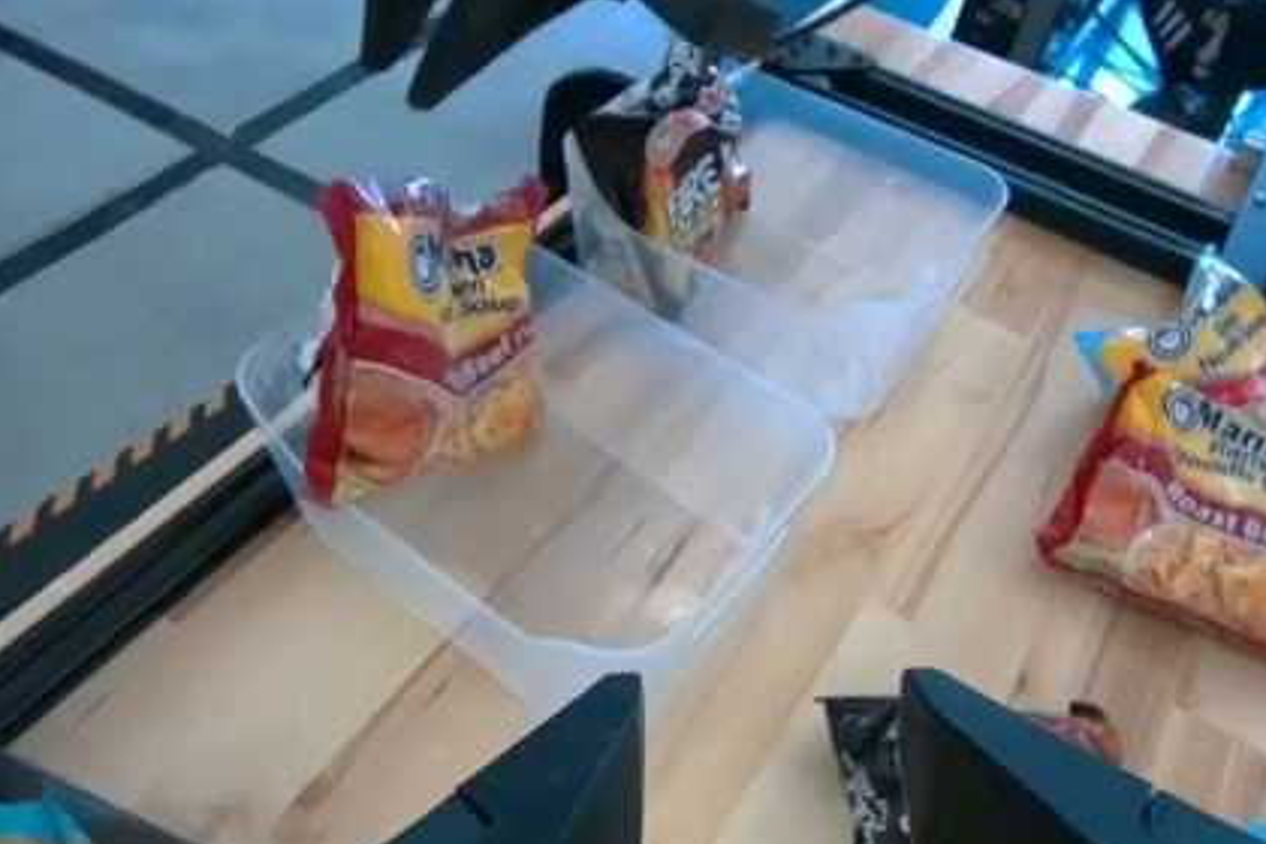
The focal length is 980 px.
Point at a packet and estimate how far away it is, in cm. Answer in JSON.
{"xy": [432, 402], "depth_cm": 38.0}
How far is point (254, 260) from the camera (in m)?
1.76
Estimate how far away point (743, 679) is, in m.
0.40
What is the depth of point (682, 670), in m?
0.40
